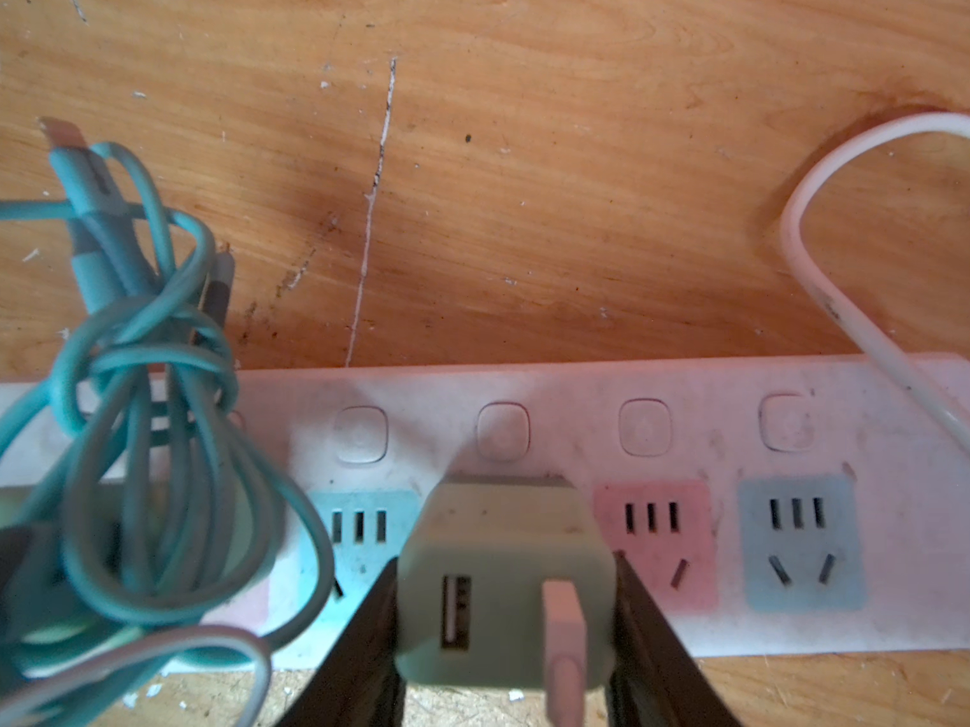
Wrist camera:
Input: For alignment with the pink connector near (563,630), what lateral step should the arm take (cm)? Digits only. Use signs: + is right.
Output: 1.0
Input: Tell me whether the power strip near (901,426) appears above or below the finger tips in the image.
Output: above
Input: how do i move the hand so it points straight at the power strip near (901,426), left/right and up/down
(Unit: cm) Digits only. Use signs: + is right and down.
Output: 11.9, -0.7
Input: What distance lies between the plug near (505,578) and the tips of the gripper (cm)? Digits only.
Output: 2.0
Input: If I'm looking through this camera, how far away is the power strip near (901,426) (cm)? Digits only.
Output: 12.7
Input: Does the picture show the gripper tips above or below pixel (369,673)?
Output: above
